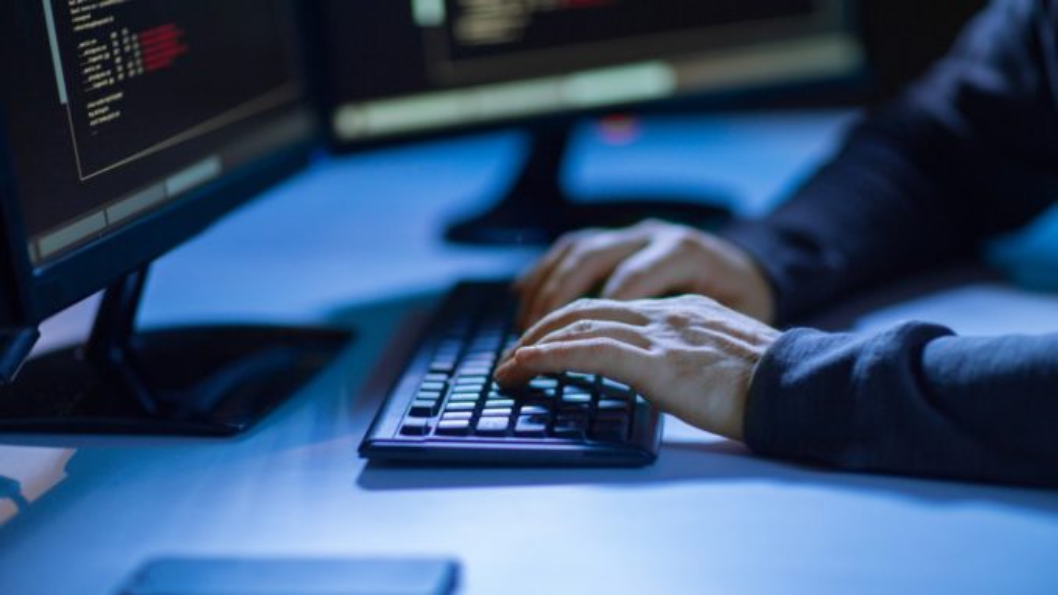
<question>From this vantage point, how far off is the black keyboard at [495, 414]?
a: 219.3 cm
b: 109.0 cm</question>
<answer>b</answer>
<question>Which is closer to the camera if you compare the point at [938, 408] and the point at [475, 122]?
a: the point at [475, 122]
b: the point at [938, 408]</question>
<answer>b</answer>
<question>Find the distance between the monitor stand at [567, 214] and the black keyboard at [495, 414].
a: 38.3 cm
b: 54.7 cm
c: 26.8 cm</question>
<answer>b</answer>
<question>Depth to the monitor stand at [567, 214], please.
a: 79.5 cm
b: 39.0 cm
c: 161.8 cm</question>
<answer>c</answer>
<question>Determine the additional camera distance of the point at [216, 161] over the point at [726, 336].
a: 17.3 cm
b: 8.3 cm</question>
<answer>a</answer>
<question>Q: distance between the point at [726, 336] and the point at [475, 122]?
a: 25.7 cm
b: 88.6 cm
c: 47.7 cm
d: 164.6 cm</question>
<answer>c</answer>
